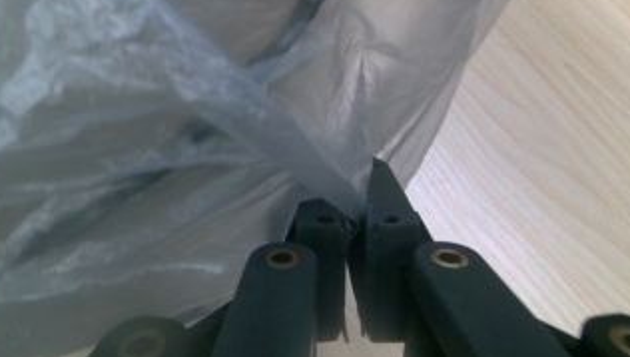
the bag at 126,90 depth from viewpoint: 19 cm
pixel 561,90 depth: 32 cm
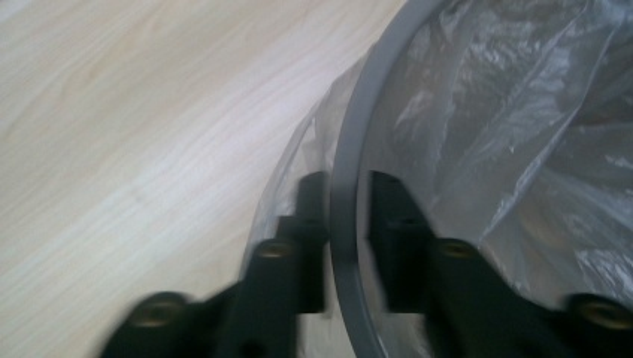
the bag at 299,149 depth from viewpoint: 36 cm
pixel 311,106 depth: 36 cm
